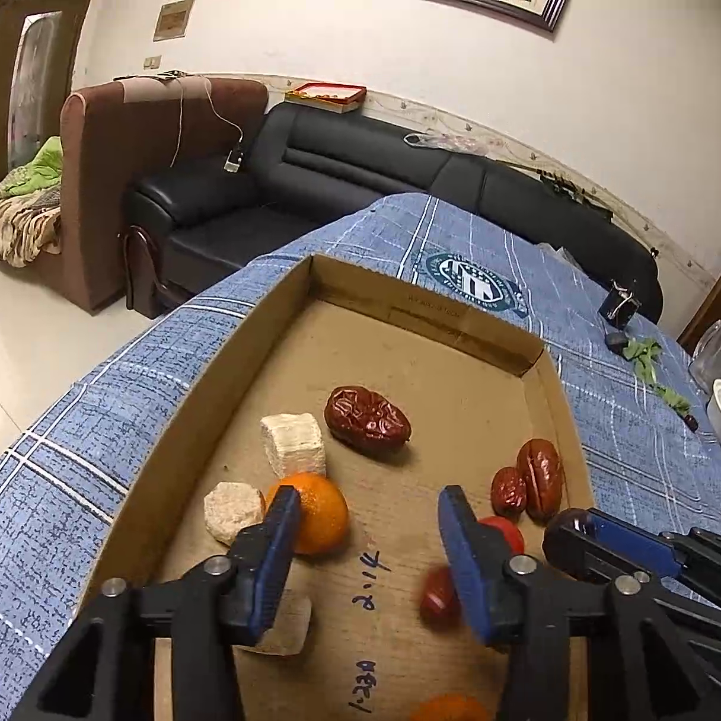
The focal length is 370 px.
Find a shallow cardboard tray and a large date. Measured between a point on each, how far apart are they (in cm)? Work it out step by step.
Shallow cardboard tray: at (278, 309), depth ≈ 22.0 cm
Large date: at (368, 420), depth ≈ 17.5 cm
Gap in the image plane ≈ 8.8 cm
Depth gap = 22.0 - 17.5 = 4.5 cm
Straight-line distance = √(gap in the image plane² + depth gap²) = √(8.8² + 4.5²) = 9.9 cm
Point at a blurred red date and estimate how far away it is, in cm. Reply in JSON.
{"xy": [439, 596], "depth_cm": 13.1}
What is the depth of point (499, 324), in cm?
26.6
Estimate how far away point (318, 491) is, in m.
0.136
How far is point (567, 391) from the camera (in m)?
0.302
